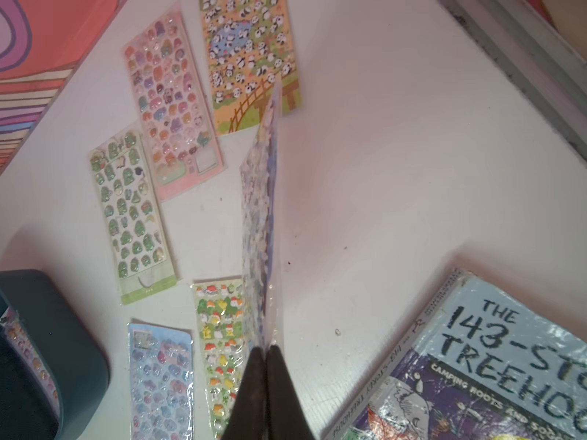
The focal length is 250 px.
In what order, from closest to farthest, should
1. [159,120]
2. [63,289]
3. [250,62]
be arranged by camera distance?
[250,62]
[159,120]
[63,289]

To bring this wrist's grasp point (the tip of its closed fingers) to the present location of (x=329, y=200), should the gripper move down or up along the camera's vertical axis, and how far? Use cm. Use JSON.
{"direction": "up", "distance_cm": 6.8}

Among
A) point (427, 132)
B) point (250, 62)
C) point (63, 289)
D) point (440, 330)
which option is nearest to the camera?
point (440, 330)

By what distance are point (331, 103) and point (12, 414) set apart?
56.3cm

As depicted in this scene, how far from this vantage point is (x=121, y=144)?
0.303m

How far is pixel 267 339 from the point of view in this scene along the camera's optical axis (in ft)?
0.344

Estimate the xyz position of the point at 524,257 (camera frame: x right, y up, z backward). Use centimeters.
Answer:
(16.7, -2.6, -20.3)

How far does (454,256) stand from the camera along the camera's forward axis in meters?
0.213

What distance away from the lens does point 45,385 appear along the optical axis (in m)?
0.329

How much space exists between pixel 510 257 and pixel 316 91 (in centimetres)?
20.2

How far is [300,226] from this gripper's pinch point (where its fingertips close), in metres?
0.157

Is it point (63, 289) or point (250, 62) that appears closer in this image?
point (250, 62)

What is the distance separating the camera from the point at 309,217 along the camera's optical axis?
0.243 m

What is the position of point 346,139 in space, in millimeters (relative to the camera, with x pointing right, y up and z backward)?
(47, 70, -235)

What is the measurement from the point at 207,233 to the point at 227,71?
0.168m

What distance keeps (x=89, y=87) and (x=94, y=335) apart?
13.04 inches

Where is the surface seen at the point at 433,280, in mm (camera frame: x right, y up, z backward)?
(112, -46, -216)

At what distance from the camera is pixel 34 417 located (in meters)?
0.309

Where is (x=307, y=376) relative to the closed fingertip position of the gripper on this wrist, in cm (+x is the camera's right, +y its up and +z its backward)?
(2.3, -9.0, -14.7)

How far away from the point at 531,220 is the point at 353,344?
0.161 metres

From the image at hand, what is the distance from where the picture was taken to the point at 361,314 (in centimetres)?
23.0

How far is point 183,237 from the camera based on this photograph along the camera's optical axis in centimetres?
27.9

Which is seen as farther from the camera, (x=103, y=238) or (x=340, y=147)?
(x=103, y=238)

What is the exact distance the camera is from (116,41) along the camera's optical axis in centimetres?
30.8

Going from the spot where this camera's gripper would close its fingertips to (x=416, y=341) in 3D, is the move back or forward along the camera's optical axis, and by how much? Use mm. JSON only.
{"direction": "forward", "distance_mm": 107}

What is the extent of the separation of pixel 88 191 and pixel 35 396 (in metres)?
0.302

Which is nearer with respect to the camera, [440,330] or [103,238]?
[440,330]
